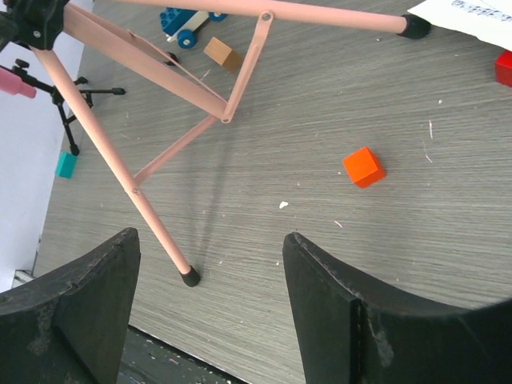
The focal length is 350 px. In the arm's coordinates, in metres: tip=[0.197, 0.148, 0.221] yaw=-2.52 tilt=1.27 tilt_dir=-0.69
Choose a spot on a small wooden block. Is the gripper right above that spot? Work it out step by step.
Small wooden block: at (366, 174)
Spot straight below the gripper: (369, 270)
Gap right in the picture ≈ 0.016 m
Gap up in the picture ≈ 0.079 m
Picture right, in the arm's axes = (cos(yaw), sin(yaw)) = (cos(-2.52), sin(-2.52)) = (-0.813, -0.582)
Picture up, in the arm's axes = (-sin(yaw), cos(yaw)) = (0.582, -0.813)
Move = gap right · picture right + gap up · picture up = 0.016 · (-0.813, -0.582) + 0.079 · (0.582, -0.813) = (0.033, -0.074) m
Goal = tip + move = (0.197, 0.148) + (0.033, -0.074) = (0.230, 0.074) m
Distance to move = √(0.033² + (-0.074)²) = 0.081 m
Lined up (within 0.02 m)? 0.081 ≥ 0.02, so no
